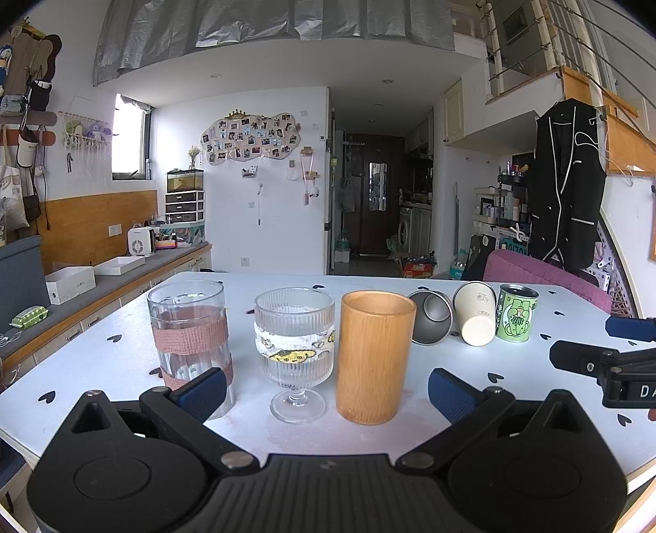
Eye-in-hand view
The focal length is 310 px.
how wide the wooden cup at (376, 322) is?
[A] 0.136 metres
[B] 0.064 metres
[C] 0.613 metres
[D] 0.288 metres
B

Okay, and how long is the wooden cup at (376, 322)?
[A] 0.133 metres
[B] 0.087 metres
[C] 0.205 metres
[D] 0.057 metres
A

